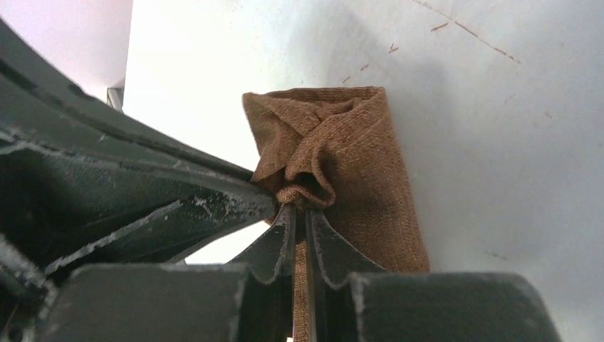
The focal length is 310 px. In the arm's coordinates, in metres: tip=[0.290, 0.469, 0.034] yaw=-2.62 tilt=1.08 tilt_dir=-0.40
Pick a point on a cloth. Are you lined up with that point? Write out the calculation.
Cloth: at (356, 157)
Where the gripper would land if it went straight down: (301, 205)
Error right in the picture ≈ 0.038 m
Error up in the picture ≈ 0.026 m
Picture right, in the arm's axes = (cos(yaw), sin(yaw)) = (cos(-2.62), sin(-2.62)) = (-0.867, -0.498)
Picture up, in the arm's axes = (-sin(yaw), cos(yaw)) = (0.498, -0.867)
Move = error right × picture right + error up × picture up = 0.038 × (-0.867, -0.498) + 0.026 × (0.498, -0.867) = (-0.020, -0.041) m
Goal = tip + move = (0.290, 0.469) + (-0.020, -0.041) = (0.270, 0.428) m
Length of the move = √((-0.020)² + (-0.041)²) = 0.046 m
Lined up (within 0.02 m)? 0.046 ≥ 0.02, so no
